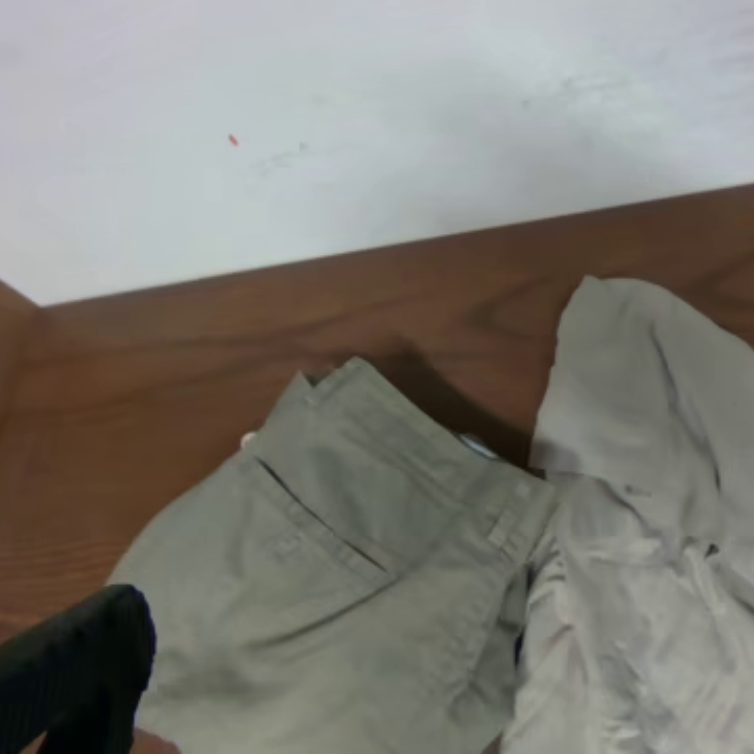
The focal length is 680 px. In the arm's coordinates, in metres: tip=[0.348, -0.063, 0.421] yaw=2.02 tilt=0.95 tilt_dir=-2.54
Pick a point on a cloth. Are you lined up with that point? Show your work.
Cloth: at (325, 568)
Spot straight below the gripper: (599, 709)
Error right in the image: about -0.160 m
Error up in the image: about 0.077 m
Image right, in the arm's axes = (cos(yaw), sin(yaw)) = (cos(2.02), sin(2.02)) = (-0.434, 0.901)
Image up, in the arm's axes = (-sin(yaw), cos(yaw)) = (-0.901, -0.434)
Move = error right * image right + error up * image up = -0.160 * (-0.434, 0.901) + 0.077 * (-0.901, -0.434) = (0.000, -0.178) m
New position = tip + move = (0.348, -0.063) + (0.000, -0.178) = (0.348, -0.241) m
Length of the move = sqrt(0.000^2 + (-0.178)^2) = 0.178 m
Lined up (within 0.02 m)? 0.178 >= 0.02, so no
